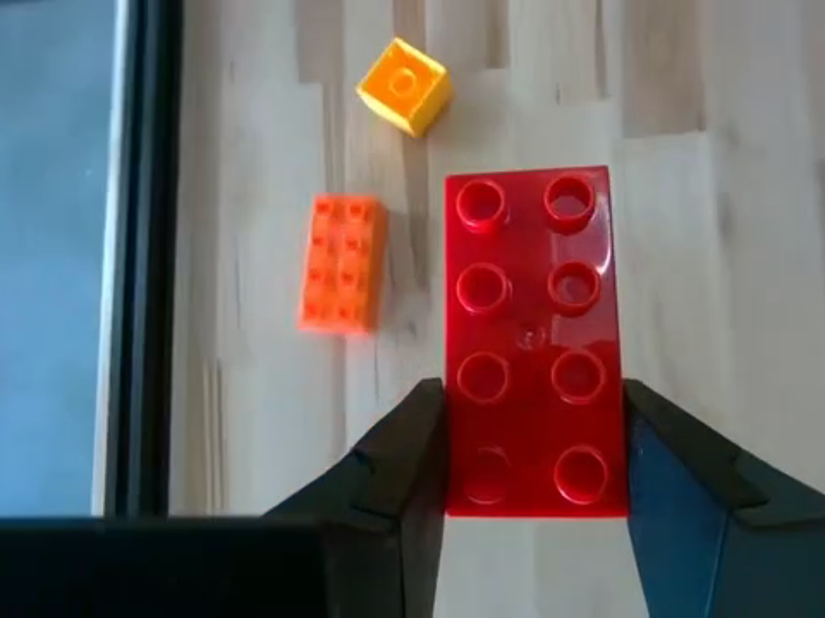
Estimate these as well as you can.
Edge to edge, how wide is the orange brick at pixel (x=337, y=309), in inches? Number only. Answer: 1.4
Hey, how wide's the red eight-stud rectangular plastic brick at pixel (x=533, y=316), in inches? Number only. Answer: 1.2
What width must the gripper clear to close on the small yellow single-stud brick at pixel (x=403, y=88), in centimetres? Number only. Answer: 3.7
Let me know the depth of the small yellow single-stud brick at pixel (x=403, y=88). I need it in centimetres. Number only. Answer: 26.4
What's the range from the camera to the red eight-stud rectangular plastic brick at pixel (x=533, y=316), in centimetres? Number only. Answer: 9.8
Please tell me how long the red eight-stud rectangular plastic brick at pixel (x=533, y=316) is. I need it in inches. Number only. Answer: 2.4
